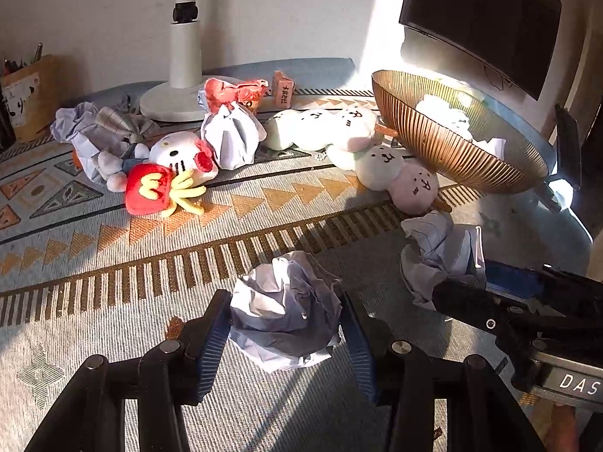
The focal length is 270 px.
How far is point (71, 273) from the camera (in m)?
0.138
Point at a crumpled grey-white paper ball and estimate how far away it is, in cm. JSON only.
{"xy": [285, 310], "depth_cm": 10.1}
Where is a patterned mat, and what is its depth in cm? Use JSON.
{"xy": [70, 285], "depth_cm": 13.3}
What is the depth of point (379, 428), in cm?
10.1
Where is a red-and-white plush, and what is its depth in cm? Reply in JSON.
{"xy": [166, 180], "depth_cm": 17.0}
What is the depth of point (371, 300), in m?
0.155
